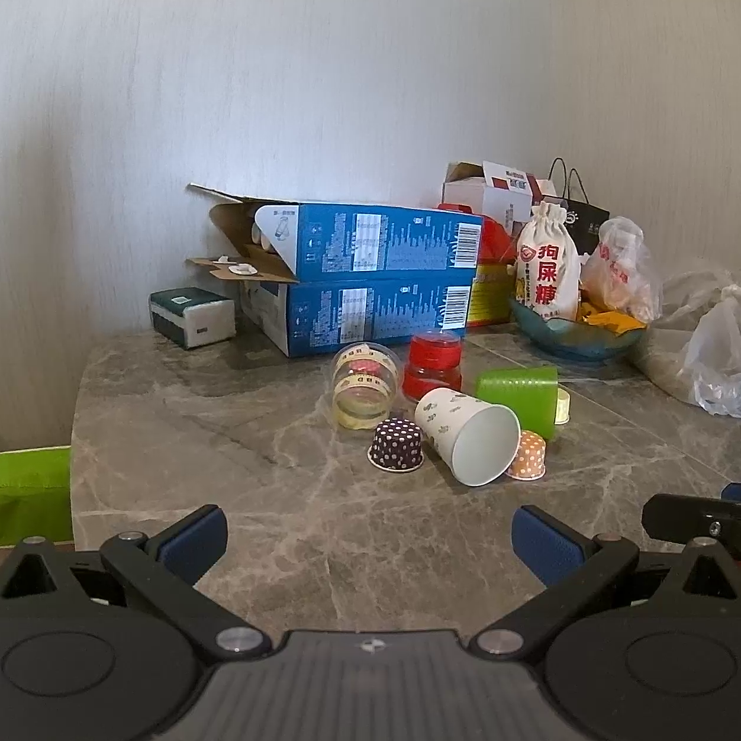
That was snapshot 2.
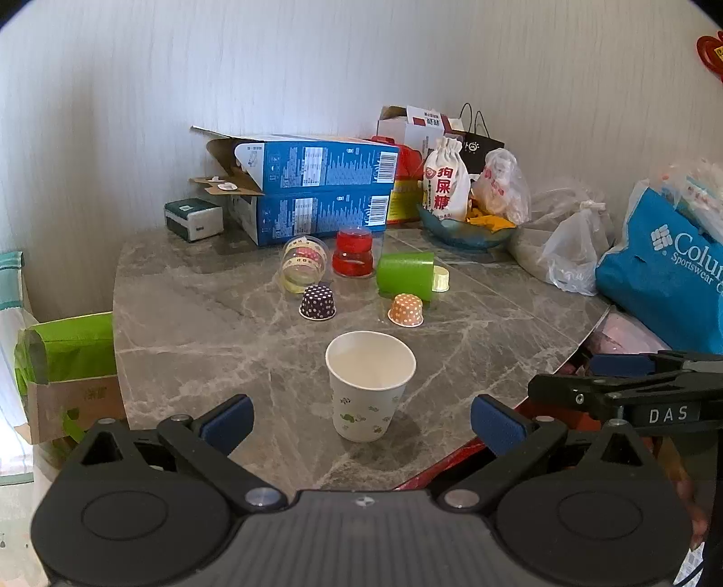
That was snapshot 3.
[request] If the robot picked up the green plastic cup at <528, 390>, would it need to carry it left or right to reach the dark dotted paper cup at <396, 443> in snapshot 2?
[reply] Left
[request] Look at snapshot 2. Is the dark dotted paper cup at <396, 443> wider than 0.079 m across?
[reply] No
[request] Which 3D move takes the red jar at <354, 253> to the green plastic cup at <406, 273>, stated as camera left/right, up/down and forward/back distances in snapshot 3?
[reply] 0.075 m to the right, 0.040 m down and 0.051 m back
